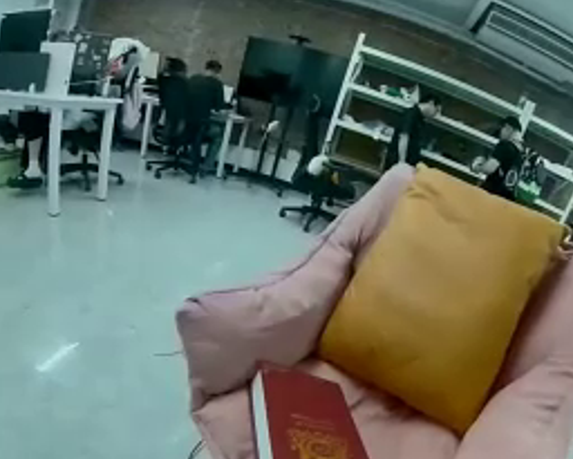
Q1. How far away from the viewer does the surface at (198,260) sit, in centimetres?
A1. about 203.3 centimetres

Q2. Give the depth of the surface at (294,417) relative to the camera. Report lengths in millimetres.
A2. about 440 millimetres

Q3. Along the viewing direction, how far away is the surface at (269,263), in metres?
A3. about 2.244 metres

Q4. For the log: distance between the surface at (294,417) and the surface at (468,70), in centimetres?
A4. about 465.0 centimetres

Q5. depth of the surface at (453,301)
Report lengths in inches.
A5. about 22.1 inches

